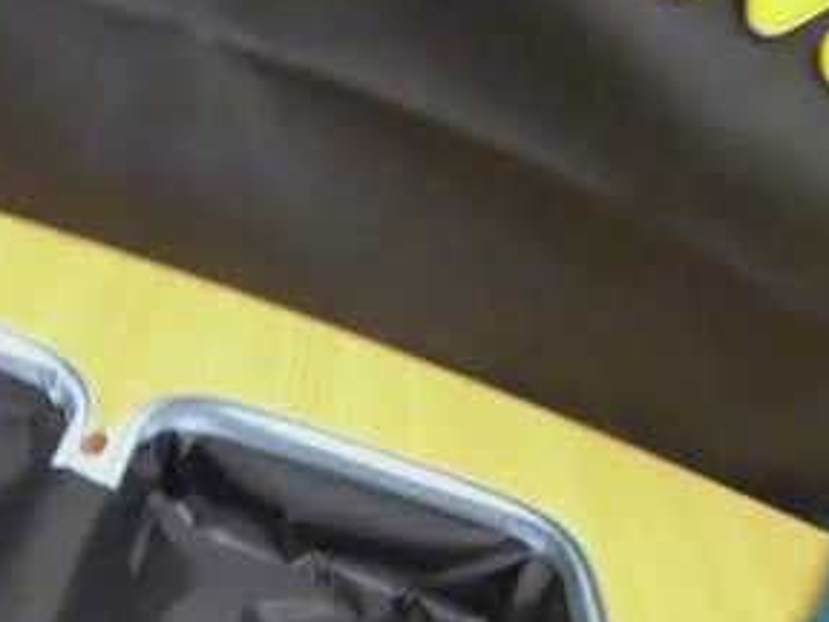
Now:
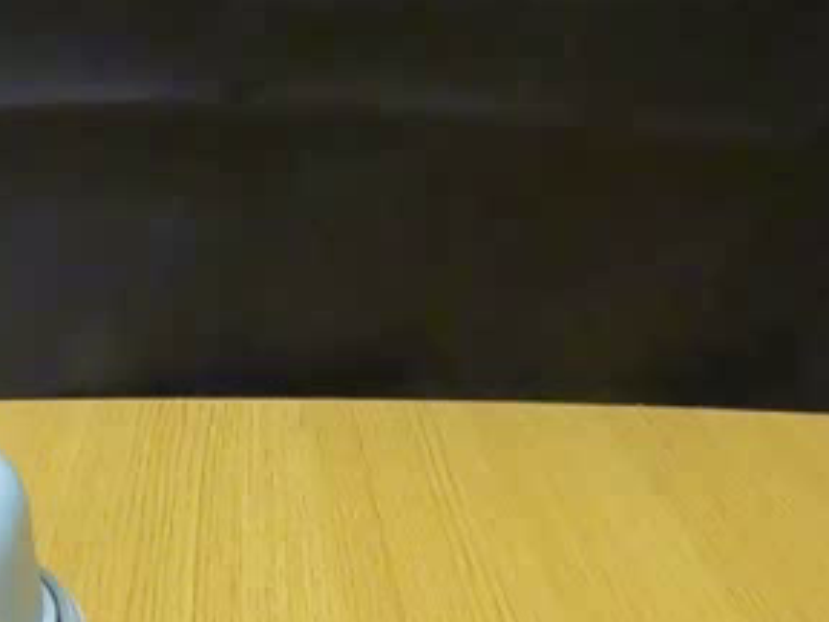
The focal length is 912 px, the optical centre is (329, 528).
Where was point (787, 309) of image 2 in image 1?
out of view
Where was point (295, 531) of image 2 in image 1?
[562, 515]
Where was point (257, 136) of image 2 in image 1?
[636, 240]
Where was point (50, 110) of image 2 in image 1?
[517, 160]
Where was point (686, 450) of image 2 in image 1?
[774, 538]
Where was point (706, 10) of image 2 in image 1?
out of view
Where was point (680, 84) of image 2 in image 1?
out of view
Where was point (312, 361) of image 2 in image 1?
[572, 391]
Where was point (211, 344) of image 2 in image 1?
[517, 355]
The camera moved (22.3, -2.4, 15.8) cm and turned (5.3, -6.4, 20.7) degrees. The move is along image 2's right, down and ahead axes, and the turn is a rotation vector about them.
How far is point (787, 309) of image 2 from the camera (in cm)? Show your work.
Same point in image 1: out of view, so can't triangulate
Depth by eye ≈ 49.4 cm
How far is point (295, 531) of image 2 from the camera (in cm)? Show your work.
Same point in image 1: (562, 515)
Lens distortion: small
With the camera's turn undone = (562, 515) rotated by (-5.3, 6.4, -20.7) degrees = (666, 496)
Disparity in x = 666 - 295 = 371 px
Pixels from centre = 666 - 329 = 337 px
Depth = (focal length · move right - pixels from centre · move ahead) / disparity = (912 · 22.3 - 337 · 15.8) / 371 = (20337.6 - 5324.6) / 371 = 15013 / 371 = 40.5 cm
